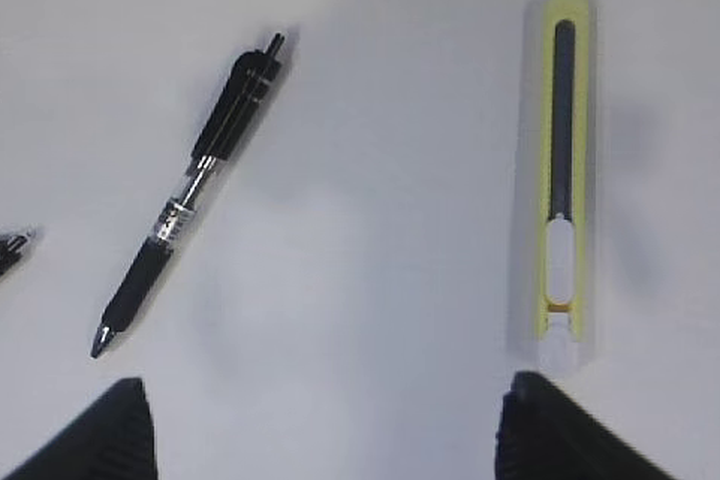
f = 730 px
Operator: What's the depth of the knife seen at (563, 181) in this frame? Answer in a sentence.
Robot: It's 9.6 inches away.
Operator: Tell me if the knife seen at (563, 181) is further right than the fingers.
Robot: yes
